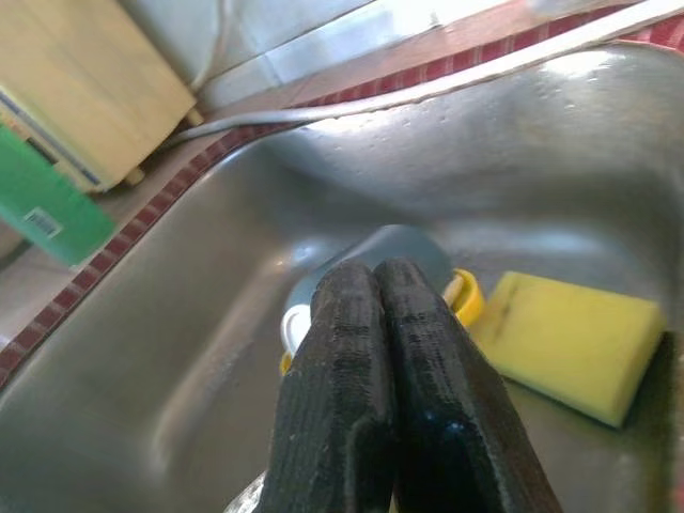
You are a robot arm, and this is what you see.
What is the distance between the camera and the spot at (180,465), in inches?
From where the picture was taken, the spot at (180,465) is about 14.6 inches away.
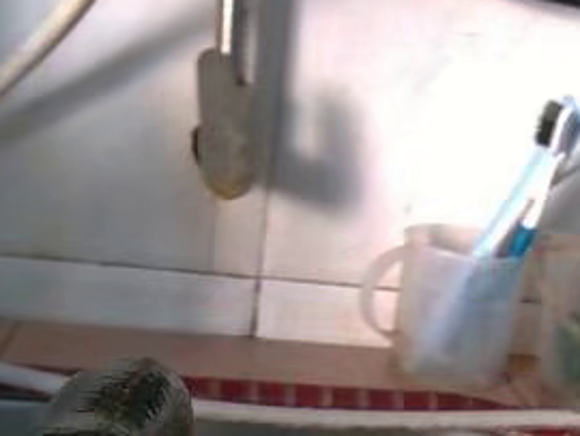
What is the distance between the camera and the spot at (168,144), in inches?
From where the picture was taken, the spot at (168,144) is about 19.1 inches away.
